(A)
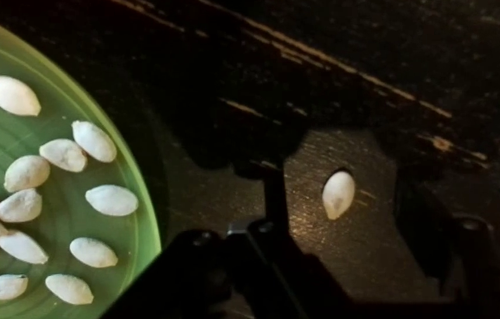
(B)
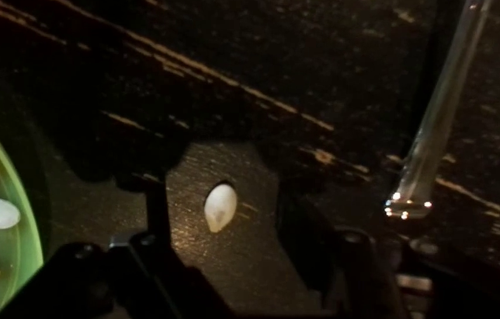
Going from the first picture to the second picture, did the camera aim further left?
No

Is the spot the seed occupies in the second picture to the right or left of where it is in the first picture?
Left

